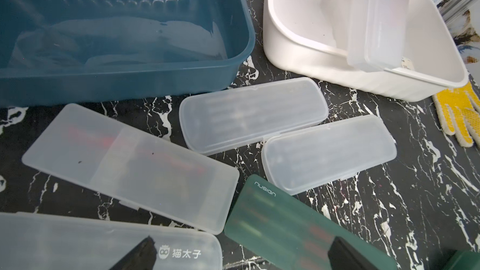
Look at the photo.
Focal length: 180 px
<question>How far up or down in the gripper frame must the TCP shift to be aligned with the logo-printed frosted case at (76, 253)? Measure in cm. A rough figure will do. Answer in a sentence.</question>
<answer>Shift 7 centimetres down to line up.</answer>
<question>What's the remaining forward stroke to the green case marked nusign at (286, 224)? Measure in cm. A rough figure will do. Tell me briefly.</question>
<answer>8 centimetres from the fingertips.</answer>
<question>The green case marked nusign at (286, 224) is on the left or the right of the end effector? Tell me briefly.</question>
<answer>Confirmed: right.</answer>
<question>If we only count the gripper's forward direction, how far is the logo-printed frosted case at (76, 253) from the fingertips? Measure in cm. A rough figure will do. Tell me briefly.</question>
<answer>4 centimetres in the pointing direction.</answer>
<question>Must the jaws be moved left so they line up with the logo-printed frosted case at (76, 253)? (Y/N)</question>
<answer>Y.</answer>
